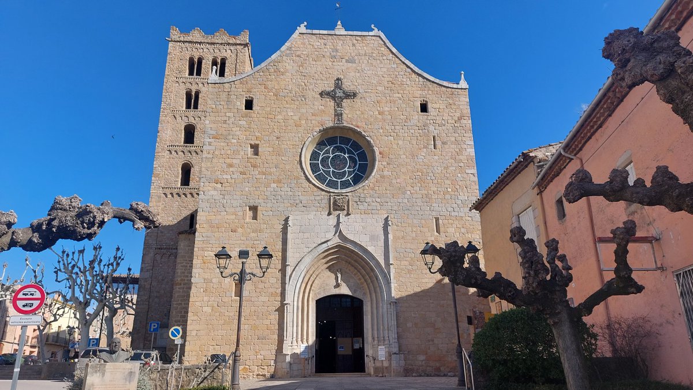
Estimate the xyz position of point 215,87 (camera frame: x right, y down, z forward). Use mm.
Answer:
(-5095, -4173, 18688)

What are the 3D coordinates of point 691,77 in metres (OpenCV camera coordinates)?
(3.58, -1.23, 4.98)

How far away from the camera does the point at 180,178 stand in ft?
87.2

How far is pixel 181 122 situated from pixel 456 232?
59.2ft

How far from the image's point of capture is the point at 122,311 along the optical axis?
172 feet

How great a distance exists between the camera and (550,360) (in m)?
8.30

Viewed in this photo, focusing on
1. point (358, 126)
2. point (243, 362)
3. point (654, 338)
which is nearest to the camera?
point (654, 338)

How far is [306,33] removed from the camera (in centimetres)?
1967

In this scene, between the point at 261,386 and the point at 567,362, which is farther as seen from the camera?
the point at 261,386

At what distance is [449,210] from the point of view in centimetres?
1745

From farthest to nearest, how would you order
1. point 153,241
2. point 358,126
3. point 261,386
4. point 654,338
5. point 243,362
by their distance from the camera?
1. point 153,241
2. point 358,126
3. point 243,362
4. point 261,386
5. point 654,338

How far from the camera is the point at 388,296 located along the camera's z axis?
16062 millimetres

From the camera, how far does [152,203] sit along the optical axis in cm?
2555

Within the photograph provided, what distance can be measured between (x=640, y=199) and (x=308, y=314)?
12.3 meters

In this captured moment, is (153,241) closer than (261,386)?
No

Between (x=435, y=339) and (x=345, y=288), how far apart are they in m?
3.46

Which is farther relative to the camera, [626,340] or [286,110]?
[286,110]

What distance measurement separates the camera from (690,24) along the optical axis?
7.11 metres

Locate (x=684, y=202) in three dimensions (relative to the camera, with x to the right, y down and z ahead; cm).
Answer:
(381, 9, 541)

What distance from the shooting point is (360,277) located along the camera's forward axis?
16828mm

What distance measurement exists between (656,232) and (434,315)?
8.98 meters

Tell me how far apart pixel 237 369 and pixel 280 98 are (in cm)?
1084

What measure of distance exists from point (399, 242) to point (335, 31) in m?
9.22
